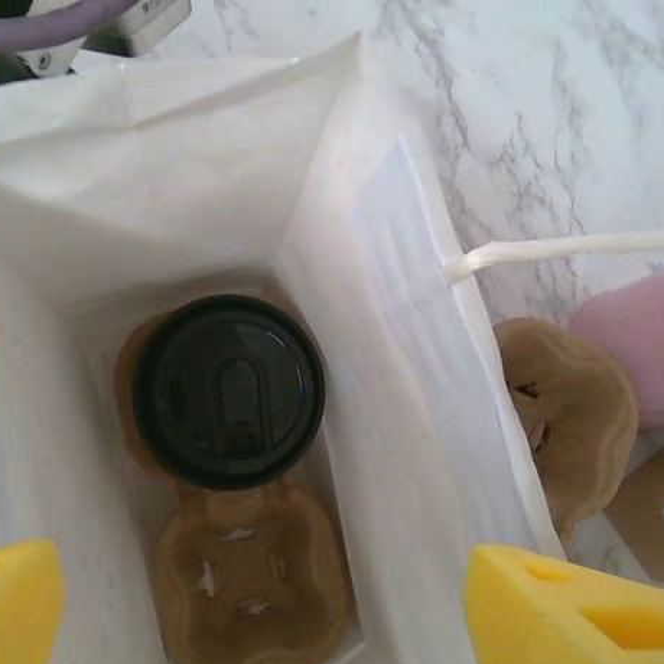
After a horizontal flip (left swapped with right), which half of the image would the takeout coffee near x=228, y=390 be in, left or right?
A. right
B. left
A
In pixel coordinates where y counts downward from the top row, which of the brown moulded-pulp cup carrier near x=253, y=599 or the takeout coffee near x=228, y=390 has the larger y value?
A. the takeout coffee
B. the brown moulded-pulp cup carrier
B
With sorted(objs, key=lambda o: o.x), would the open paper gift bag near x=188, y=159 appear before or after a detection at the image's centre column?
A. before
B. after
A
